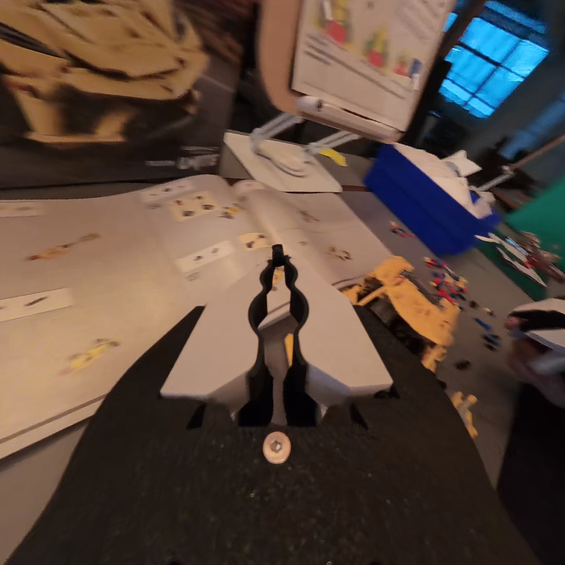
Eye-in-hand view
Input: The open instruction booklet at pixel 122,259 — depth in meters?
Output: I'd say 0.206 metres.
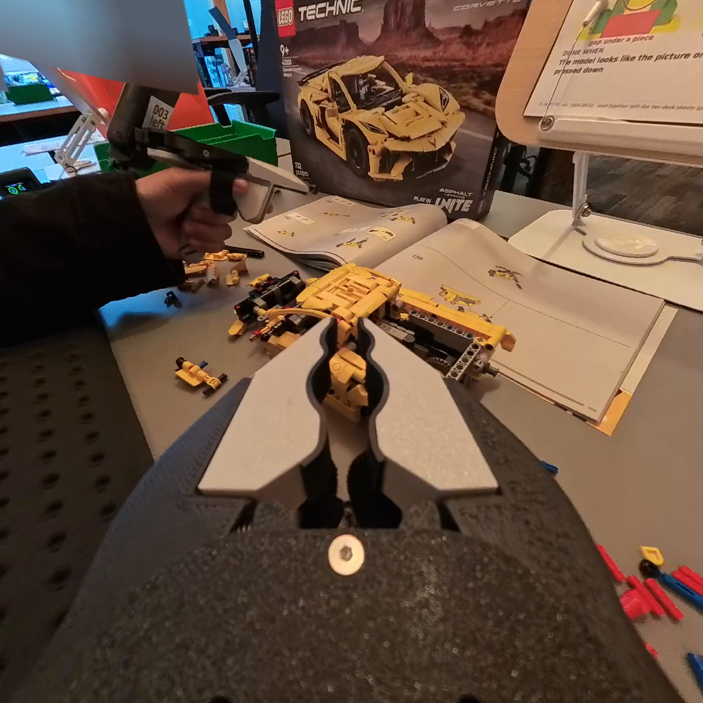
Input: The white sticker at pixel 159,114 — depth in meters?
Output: I'd say 0.299 metres.
